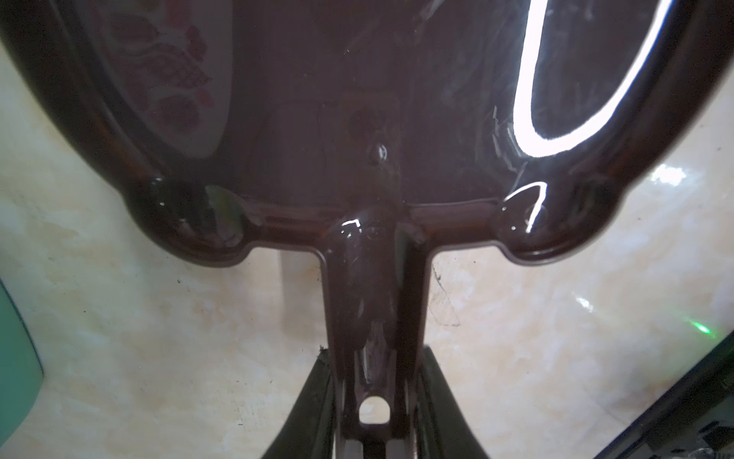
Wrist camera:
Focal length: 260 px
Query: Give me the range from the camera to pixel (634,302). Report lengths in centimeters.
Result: ~14.0 cm
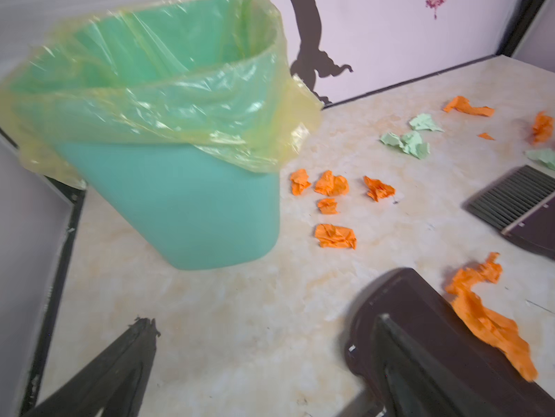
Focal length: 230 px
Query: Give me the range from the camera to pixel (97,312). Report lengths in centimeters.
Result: ~31.4 cm
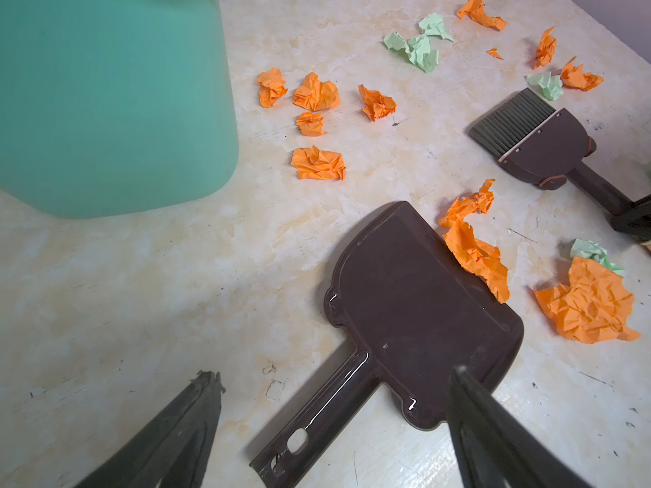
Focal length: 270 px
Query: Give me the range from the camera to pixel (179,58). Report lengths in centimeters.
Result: ~13.9 cm
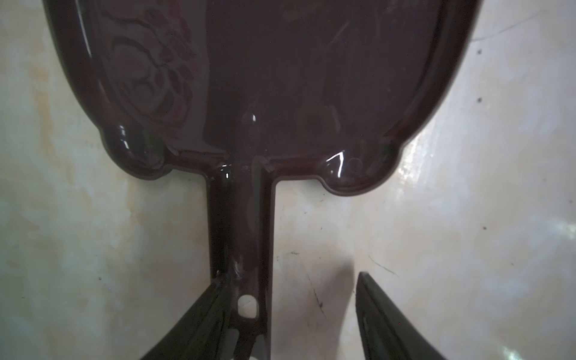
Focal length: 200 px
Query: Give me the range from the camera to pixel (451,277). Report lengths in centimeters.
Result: ~9.8 cm
